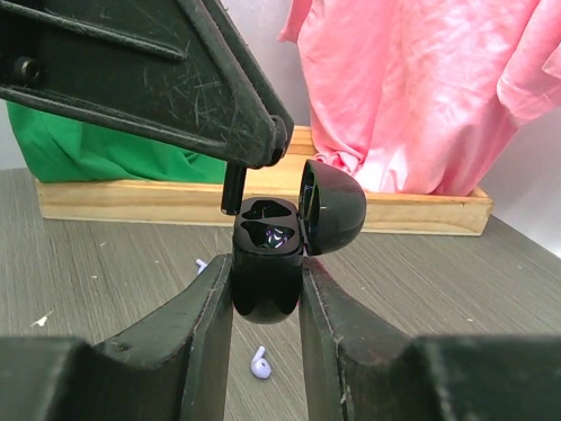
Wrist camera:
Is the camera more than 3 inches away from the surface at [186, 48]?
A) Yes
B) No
A
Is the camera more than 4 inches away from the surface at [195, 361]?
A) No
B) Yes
A
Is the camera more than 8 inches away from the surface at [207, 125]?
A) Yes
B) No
B
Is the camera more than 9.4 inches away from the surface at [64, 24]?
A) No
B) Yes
A
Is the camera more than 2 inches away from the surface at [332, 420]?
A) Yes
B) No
A
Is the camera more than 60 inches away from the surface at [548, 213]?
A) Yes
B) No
B
